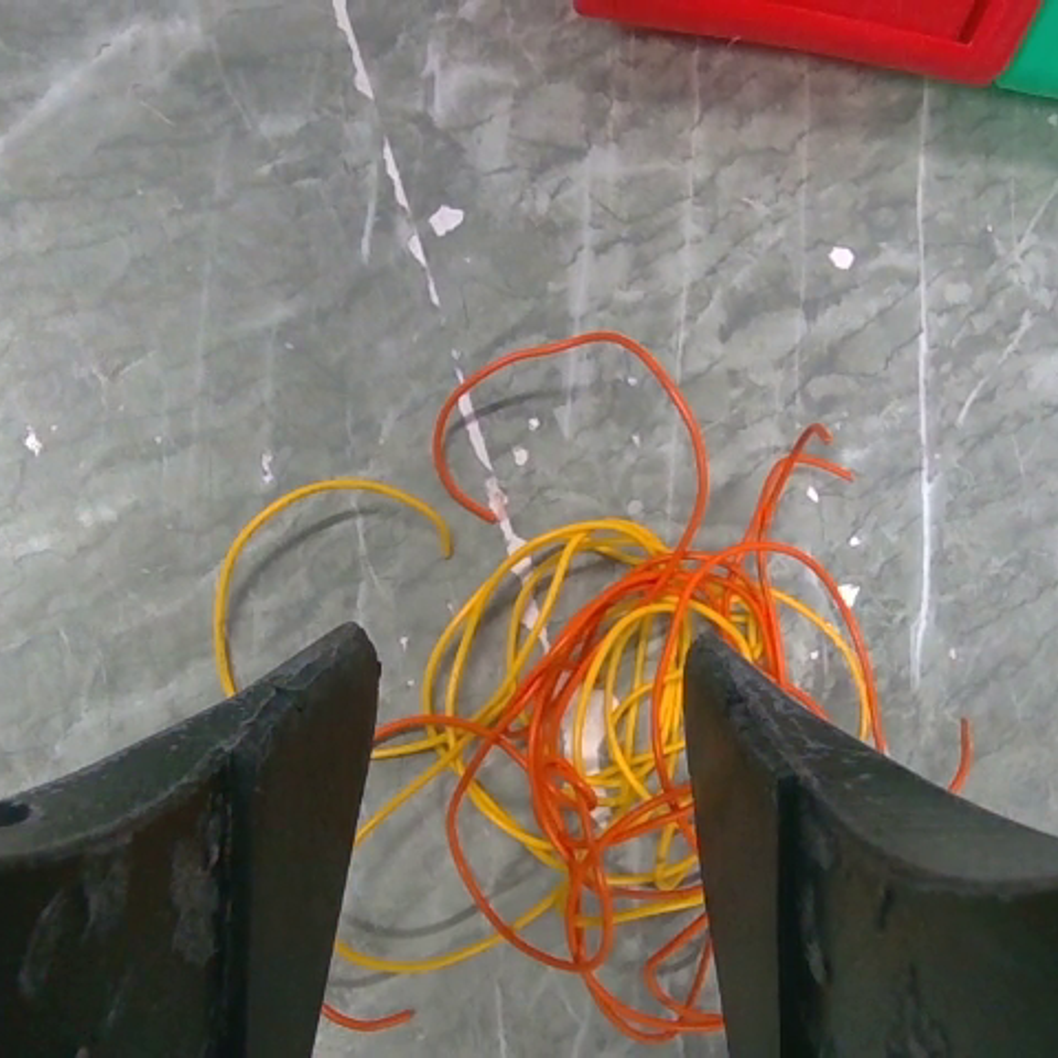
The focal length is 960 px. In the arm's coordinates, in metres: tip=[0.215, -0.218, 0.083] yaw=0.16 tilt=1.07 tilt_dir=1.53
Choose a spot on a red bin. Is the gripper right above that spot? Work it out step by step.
Red bin: at (922, 42)
Spot straight below the gripper: (433, 654)
Offset right in the picture ≈ 0.114 m
Offset up in the picture ≈ 0.157 m
Picture right, in the arm's axes = (cos(yaw), sin(yaw)) = (cos(0.16), sin(0.16)) = (0.987, 0.159)
Picture up, in the arm's axes = (-sin(yaw), cos(yaw)) = (-0.159, 0.987)
Move = offset right × picture right + offset up × picture up = 0.114 × (0.987, 0.159) + 0.157 × (-0.159, 0.987) = (0.088, 0.173) m
New position = tip + move = (0.215, -0.218) + (0.088, 0.173) = (0.303, -0.045) m
Distance to move = √(0.088² + 0.173²) = 0.194 m
Lined up (within 0.02 m)? 0.194 ≥ 0.02, so no
